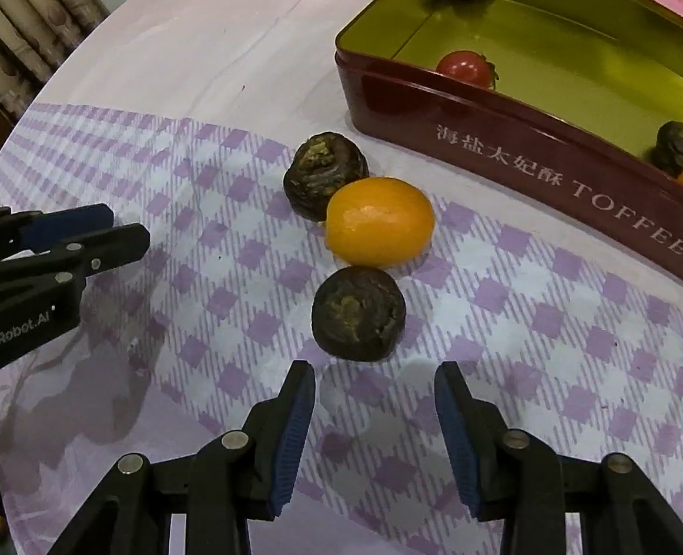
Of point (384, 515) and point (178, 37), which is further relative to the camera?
point (178, 37)

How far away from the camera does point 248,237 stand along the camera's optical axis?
6.63 inches

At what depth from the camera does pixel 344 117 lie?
0.18m

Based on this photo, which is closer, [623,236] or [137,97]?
[623,236]

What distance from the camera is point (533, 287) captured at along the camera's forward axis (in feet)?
0.43

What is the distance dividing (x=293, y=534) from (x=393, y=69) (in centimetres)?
19.1

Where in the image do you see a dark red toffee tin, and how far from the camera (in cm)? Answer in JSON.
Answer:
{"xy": [494, 137], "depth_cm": 12.5}

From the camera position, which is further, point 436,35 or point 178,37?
point 178,37

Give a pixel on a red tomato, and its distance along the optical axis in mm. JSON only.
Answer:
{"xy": [466, 68], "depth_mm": 146}

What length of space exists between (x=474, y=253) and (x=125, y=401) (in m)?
0.18

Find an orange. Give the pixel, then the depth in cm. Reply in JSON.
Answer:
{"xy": [378, 220], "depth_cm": 12.4}

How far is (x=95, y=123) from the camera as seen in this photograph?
25.0cm

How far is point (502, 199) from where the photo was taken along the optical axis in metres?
0.15

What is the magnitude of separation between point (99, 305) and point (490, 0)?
0.34 metres

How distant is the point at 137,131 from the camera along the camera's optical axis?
22.3 cm

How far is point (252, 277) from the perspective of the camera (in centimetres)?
16.1

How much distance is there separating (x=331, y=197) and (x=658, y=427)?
168mm

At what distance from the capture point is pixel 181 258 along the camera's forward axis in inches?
6.82

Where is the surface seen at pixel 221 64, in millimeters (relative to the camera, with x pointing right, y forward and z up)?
(-92, 225, 157)

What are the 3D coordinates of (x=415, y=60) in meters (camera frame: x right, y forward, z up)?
(0.041, 0.185, 0.129)
